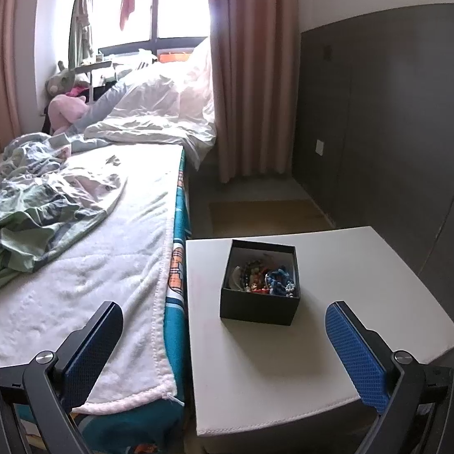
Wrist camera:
Operator: How wide is the black box, for grasping purposes? Reply in plain English.
Robot: My estimate is 10.7 centimeters.
Operator: So how far away from us is the white duvet at (121, 263) in this picture? Reply in plain English.
Robot: About 43.4 centimeters.
Operator: What distance separates the black box from the camera? Reply in plain English.
Robot: 32.5 centimeters or so.
